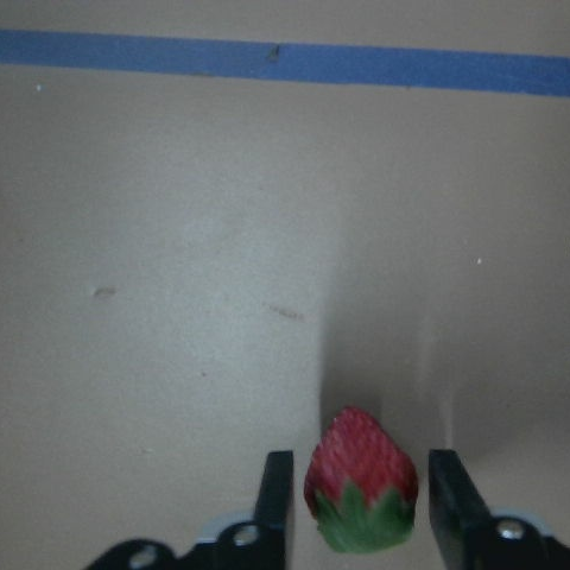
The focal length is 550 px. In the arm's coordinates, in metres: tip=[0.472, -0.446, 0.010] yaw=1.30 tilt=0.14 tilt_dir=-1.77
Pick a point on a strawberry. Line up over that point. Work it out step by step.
Strawberry: at (360, 483)
Going straight down, the gripper lands at: (360, 485)
Error right in the picture ≈ 0.002 m
Error up in the picture ≈ 0.010 m
Picture right, in the arm's axes = (cos(yaw), sin(yaw)) = (cos(1.30), sin(1.30)) = (0.267, 0.964)
Picture up, in the arm's axes = (-sin(yaw), cos(yaw)) = (-0.964, 0.267)
Move = error right * picture right + error up * picture up = 0.002 * (0.267, 0.964) + 0.010 * (-0.964, 0.267) = (-0.009, 0.005) m
Goal = tip + move = (0.472, -0.446) + (-0.009, 0.005) = (0.463, -0.441) m
Distance to move = sqrt((-0.009)^2 + 0.005^2) = 0.010 m
Lined up to begin with (within 0.02 m)? 0.010 < 0.02, so yes
